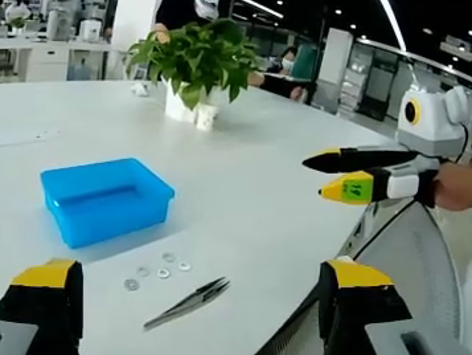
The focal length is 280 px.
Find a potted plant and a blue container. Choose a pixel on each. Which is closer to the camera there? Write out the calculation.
Potted plant: pixel (208, 58), depth ≈ 75.7 cm
Blue container: pixel (102, 200), depth ≈ 41.3 cm
Compare the depths: 41.3 < 75.7
Closer: blue container
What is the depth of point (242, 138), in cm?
84.6
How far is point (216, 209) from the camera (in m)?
0.46
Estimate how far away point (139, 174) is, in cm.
45.1
